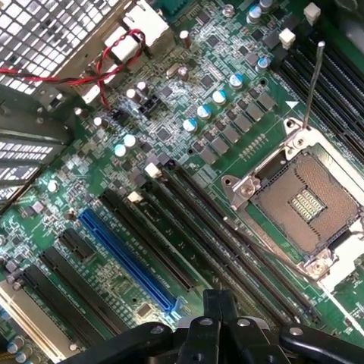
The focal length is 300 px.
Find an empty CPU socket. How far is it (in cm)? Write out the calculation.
Location: (304, 200)
Edge pixels: (266, 155), (356, 259)
Size in the image = sqrt((356 - 266)^2 + (259 - 155)^2) = 138 px
Actual size ≈ 8.8 cm
Distance from the camera = focal length * actual size / size in the image = 300 * 8.8 / 138 = 19.1 cm
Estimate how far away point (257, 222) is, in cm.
20.4
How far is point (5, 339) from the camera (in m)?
0.225
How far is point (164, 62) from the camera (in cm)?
20.3
